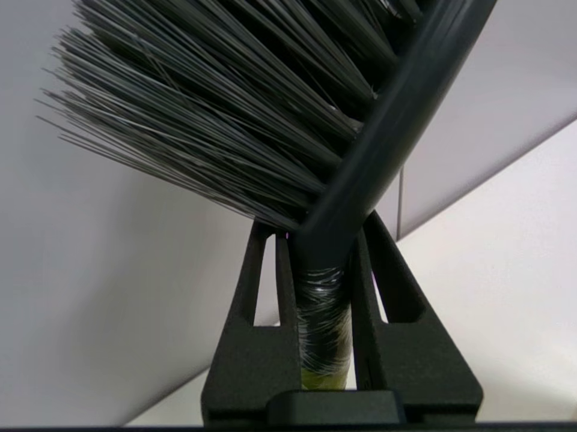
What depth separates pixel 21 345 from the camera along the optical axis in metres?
0.182

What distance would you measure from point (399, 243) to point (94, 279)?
0.236 m

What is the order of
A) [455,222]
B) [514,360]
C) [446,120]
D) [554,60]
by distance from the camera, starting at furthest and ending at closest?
[554,60] → [455,222] → [446,120] → [514,360]

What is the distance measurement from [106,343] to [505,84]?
14.43 inches

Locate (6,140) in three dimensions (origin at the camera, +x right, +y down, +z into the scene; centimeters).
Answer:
(-10.8, -2.9, 14.7)

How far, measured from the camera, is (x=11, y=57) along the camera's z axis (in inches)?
5.41

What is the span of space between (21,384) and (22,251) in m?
0.076

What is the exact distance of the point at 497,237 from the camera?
0.320 metres

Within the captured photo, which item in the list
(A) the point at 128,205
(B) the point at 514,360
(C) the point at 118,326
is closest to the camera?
(A) the point at 128,205

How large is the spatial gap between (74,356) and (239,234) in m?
0.109

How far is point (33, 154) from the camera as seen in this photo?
154 mm

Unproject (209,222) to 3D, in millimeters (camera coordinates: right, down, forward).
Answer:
(-44, 4, 216)

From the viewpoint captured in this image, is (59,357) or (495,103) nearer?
(59,357)

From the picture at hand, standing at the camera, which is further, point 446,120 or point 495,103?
point 495,103

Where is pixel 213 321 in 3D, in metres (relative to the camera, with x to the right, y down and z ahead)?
(-0.048, 0.068, 0.249)

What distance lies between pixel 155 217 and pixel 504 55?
0.306m

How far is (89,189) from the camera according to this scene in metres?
0.172

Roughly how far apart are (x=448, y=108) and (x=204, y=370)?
0.864 feet

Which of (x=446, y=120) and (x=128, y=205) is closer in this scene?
(x=128, y=205)

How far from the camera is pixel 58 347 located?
0.194 metres

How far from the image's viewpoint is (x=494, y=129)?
14.13 inches

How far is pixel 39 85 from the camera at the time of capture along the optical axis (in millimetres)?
145

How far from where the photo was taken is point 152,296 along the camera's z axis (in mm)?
214
